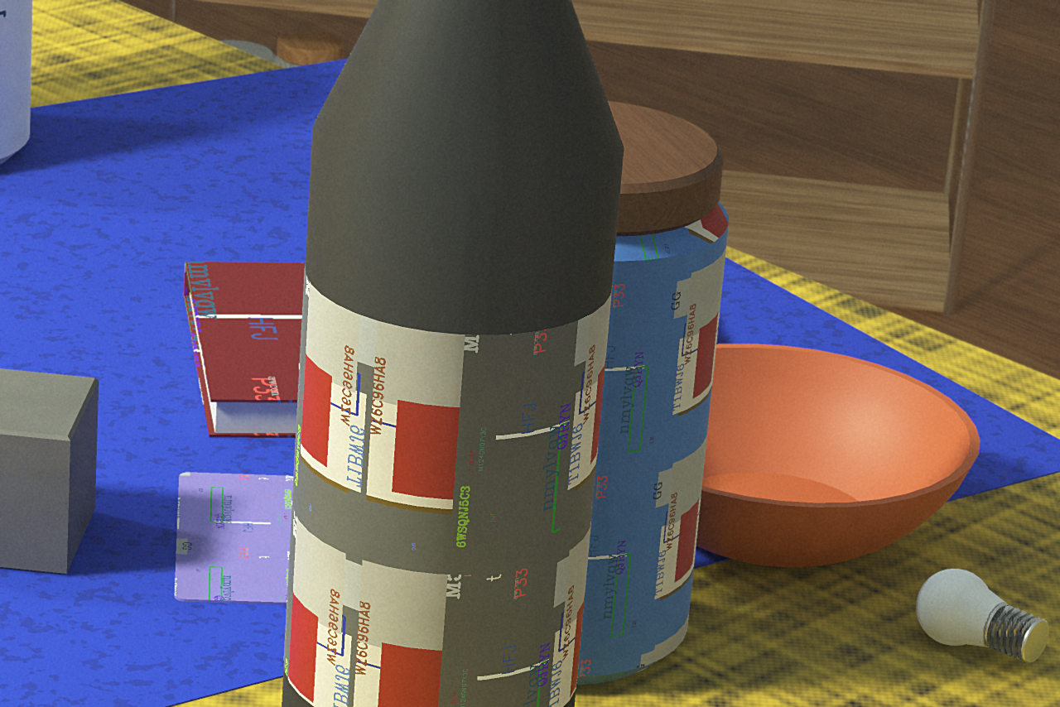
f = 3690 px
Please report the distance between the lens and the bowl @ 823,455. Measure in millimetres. 1168
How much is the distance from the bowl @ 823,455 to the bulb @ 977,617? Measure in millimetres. 121
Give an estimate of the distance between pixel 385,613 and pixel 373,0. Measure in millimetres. 2186
